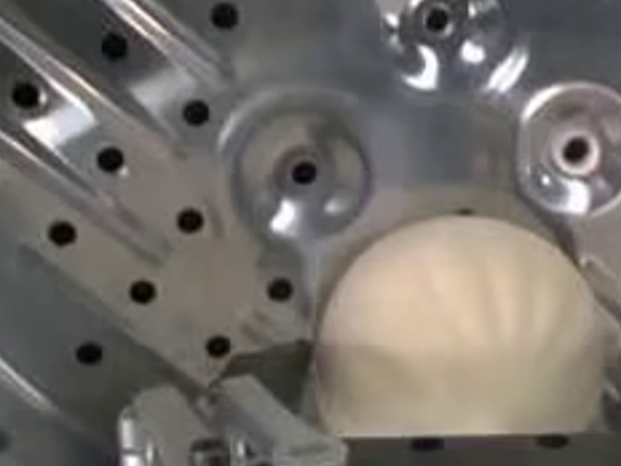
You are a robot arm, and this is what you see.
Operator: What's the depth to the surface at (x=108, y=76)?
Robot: Roughly 220 mm.
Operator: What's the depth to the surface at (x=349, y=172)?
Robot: Roughly 228 mm.
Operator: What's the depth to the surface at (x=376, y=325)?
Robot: Roughly 236 mm.
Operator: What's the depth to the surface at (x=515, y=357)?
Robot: Roughly 229 mm.
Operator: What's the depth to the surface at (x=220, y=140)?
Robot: Roughly 225 mm.
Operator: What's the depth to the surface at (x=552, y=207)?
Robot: Roughly 232 mm.
